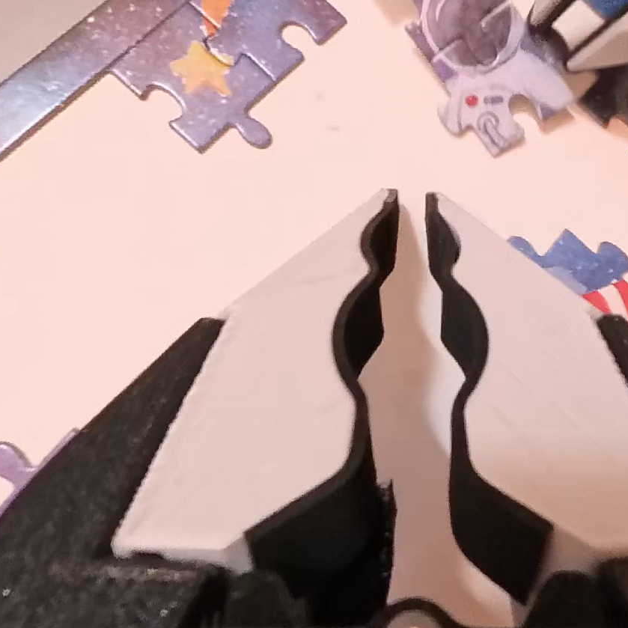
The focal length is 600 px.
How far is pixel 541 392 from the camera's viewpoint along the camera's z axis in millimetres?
79

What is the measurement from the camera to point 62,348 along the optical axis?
0.154 meters

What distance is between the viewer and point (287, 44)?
159 mm

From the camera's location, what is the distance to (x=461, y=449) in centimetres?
7.7

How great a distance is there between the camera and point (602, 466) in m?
0.069

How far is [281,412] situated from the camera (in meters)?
0.082

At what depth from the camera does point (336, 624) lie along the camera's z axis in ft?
0.482

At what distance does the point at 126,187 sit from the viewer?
0.157 metres

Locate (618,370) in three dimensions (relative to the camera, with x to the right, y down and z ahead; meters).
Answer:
(0.044, 0.008, 0.080)

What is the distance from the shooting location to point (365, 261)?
0.353ft
